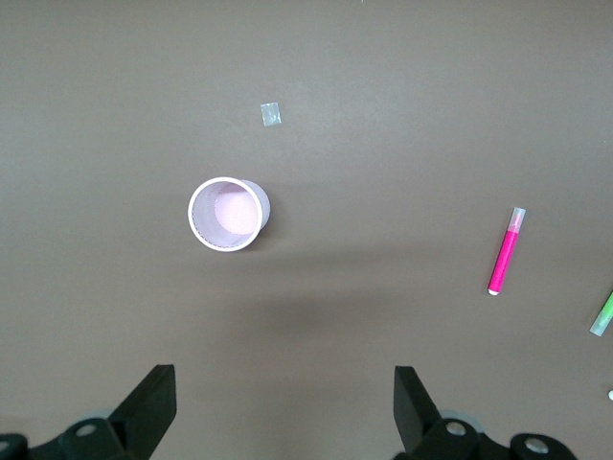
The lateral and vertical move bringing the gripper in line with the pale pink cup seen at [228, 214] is 10.6 cm to the left and 5.8 cm up.
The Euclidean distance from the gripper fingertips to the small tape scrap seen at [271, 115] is 41.7 cm.
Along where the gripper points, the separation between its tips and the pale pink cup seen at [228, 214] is 37.4 cm.
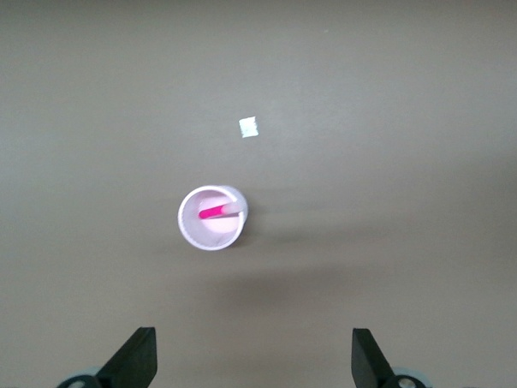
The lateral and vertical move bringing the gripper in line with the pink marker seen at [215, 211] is 8.7 cm to the left and 2.8 cm up.
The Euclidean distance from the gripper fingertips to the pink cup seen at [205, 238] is 36.9 cm.
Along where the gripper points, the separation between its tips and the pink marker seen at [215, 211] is 36.3 cm.
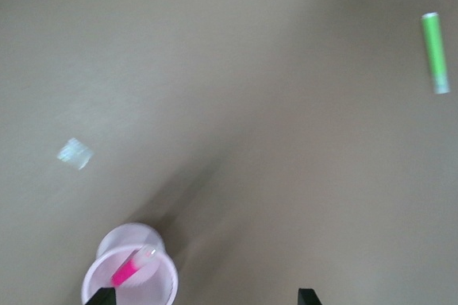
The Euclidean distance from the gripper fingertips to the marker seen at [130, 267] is 21.4 cm.
